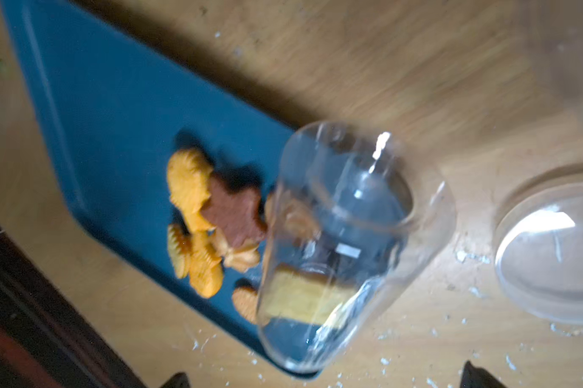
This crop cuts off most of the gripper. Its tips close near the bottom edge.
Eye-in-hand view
For a straight-on approach to the blue tray located at (125, 107), shift the end effector 14.6cm to the left and 6.7cm up.
Looking down the gripper's axis, the fingertips are behind the blue tray located at (125, 107) by 15.7cm.
